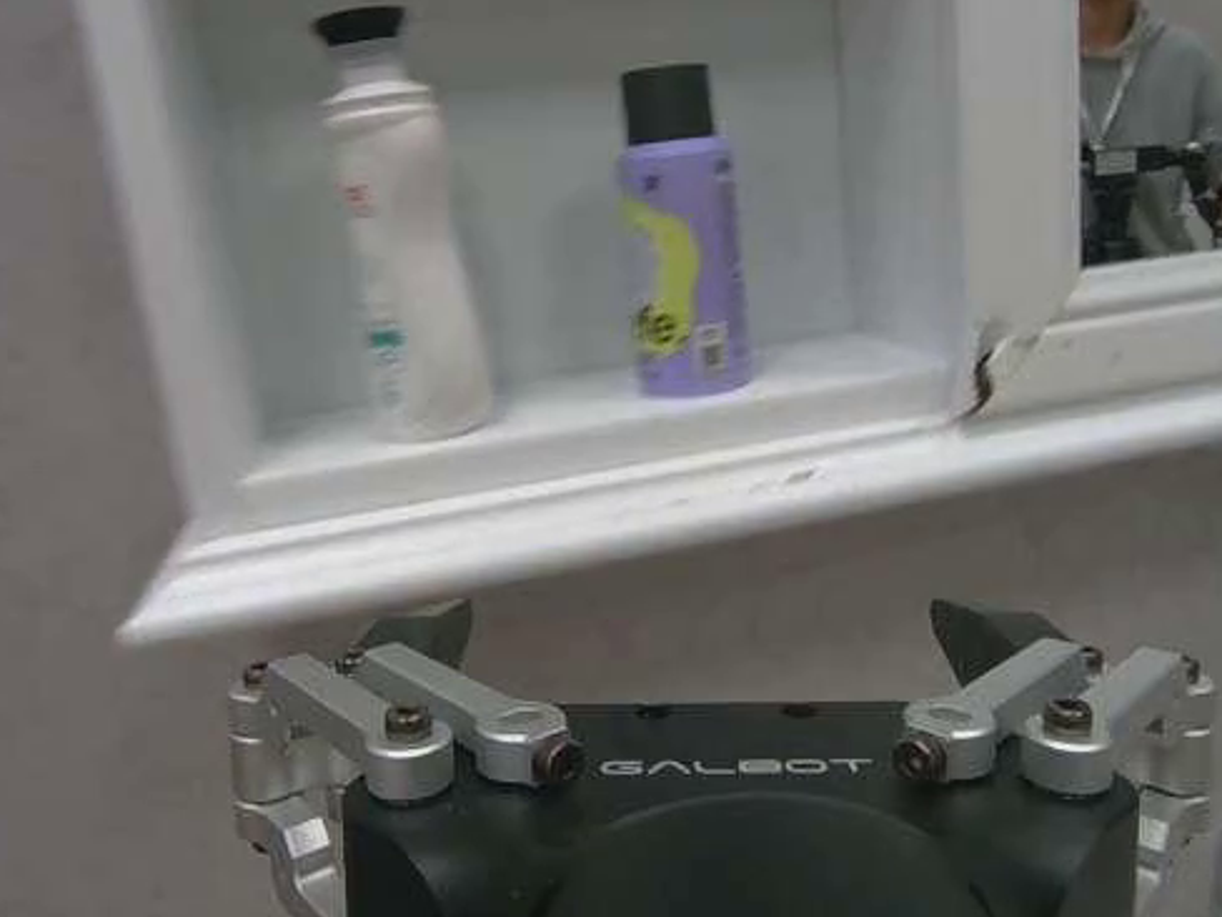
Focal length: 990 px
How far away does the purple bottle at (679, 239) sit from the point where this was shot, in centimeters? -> Close to 38.3 centimeters.
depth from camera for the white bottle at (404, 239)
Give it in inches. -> I'd estimate 14.1 inches.
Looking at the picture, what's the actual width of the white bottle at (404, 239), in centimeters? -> The white bottle at (404, 239): about 3.7 centimeters.
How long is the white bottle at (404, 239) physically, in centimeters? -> Approximately 15.6 centimeters.
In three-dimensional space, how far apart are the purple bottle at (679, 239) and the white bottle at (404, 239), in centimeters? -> About 10.3 centimeters.
